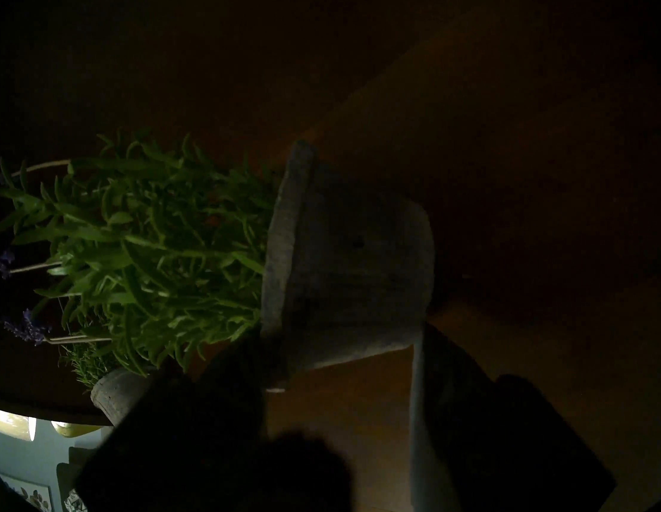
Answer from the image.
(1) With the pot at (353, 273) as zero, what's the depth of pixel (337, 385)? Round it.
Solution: about 8 cm
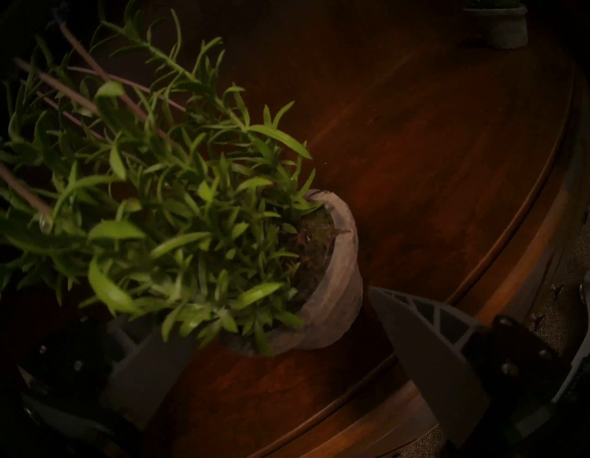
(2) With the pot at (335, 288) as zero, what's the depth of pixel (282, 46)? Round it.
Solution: about 17 cm
